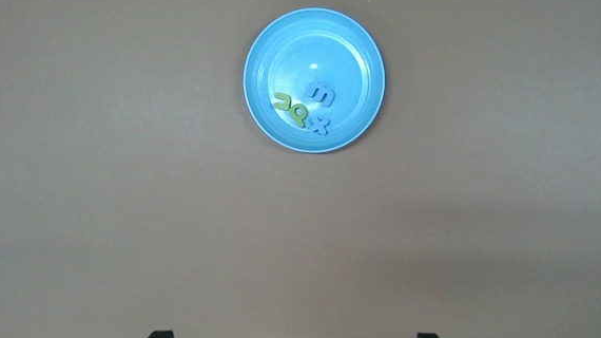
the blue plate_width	19.8 cm
